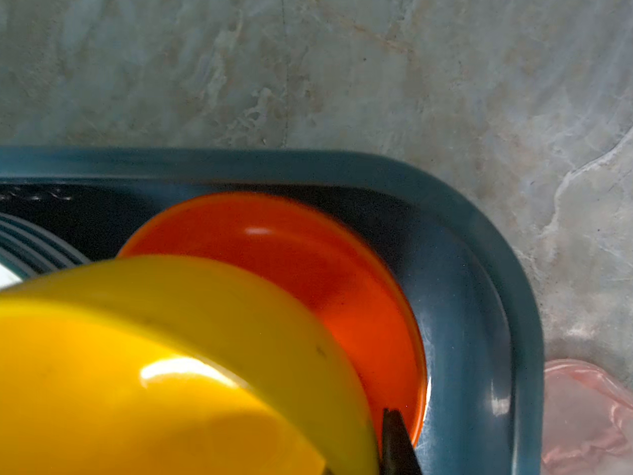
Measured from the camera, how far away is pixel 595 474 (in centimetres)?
8.8

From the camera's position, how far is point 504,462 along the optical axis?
8.7 cm

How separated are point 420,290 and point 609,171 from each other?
0.090 metres

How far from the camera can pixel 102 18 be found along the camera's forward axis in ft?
0.560

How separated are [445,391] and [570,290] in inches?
2.78

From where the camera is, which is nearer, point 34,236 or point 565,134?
point 565,134

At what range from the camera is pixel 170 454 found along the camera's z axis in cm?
11.7

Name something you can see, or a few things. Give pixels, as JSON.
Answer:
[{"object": "orange bowl", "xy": [332, 276]}]

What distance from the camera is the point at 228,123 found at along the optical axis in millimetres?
163

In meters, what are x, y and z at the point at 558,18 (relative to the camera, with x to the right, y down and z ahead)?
(0.093, -0.079, 0.117)

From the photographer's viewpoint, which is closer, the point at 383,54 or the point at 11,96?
the point at 383,54

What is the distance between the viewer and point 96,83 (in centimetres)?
17.8

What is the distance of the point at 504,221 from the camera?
13.6cm

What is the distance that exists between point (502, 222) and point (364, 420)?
10.2cm

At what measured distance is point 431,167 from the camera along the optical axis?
141 mm

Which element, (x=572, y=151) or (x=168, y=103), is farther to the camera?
(x=168, y=103)

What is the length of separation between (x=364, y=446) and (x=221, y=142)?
13.6cm

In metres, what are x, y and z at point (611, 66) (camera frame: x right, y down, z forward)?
(0.114, -0.062, 0.114)
